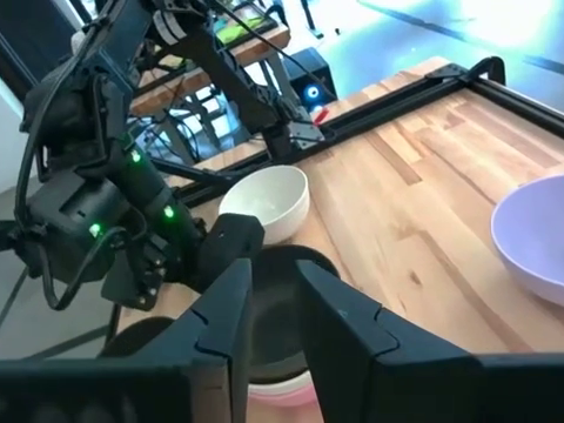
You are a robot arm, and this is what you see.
Can you tell how far the pink bowl at pixel [281, 388] is from the camera?
0.33 m.

Can you tell how far the spot at pixel [531, 72] is from the camera?
2.33 m.

Can you tell how far the spot at pixel [315, 40] is from the camera?
4.05 m.

Can you tell how far the spot at pixel [478, 24] is from the camera?
3.04 m.

Can you tell how far the spot at pixel [122, 335] is from the camera?
0.48 m.

Can you tell how far the spot at pixel [338, 71] is from the camera?
3.24 m.

What is the distance between the camera and the spot at pixel [28, 288]?
2.59 m.

Could you work out the distance between the spot at pixel [338, 71] and the pink bowl at pixel [281, 388]?
3.23 m.

